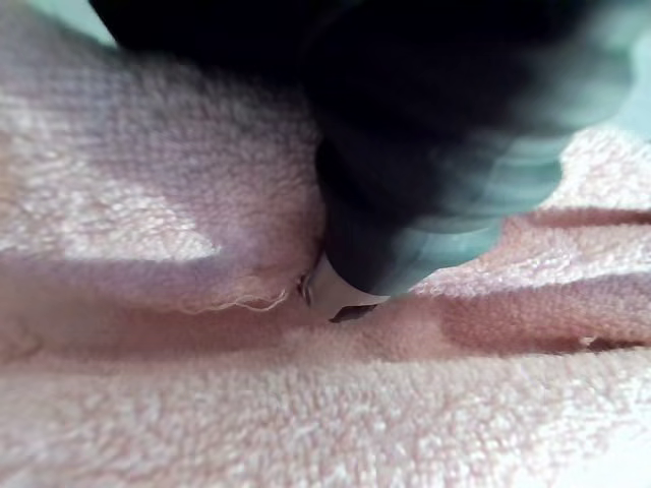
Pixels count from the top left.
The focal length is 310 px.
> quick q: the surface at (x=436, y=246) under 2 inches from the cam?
no
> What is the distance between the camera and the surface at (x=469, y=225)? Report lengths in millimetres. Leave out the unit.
70
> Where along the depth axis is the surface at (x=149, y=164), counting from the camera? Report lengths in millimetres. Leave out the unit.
89
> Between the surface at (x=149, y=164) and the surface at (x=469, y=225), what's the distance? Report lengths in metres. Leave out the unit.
0.089
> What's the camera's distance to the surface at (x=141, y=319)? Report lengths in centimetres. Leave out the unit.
12.4
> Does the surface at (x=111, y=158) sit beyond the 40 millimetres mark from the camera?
yes
